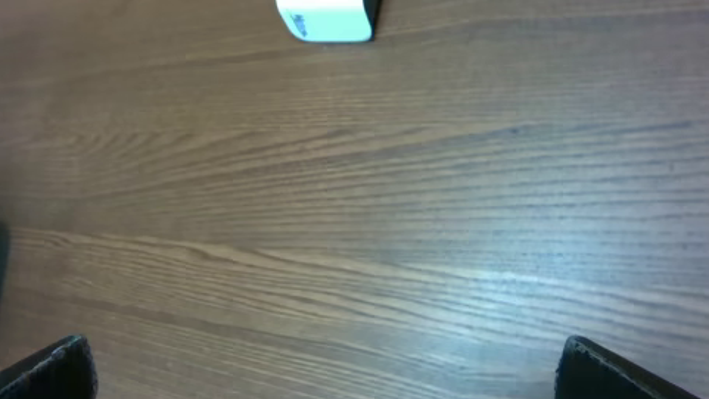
At what distance from the camera does the spot at pixel [123, 308] appear?
A) 167 millimetres
B) 239 millimetres
C) 491 millimetres
D) 343 millimetres
C
Depth check: which is nearer the camera, the spot at pixel [78, 206] or the spot at pixel [342, 131]?
A) the spot at pixel [342, 131]
B) the spot at pixel [78, 206]
A
How far does the spot at pixel [441, 199] lie from the point of view of this shot?
A) 404 millimetres
B) 873 millimetres
A
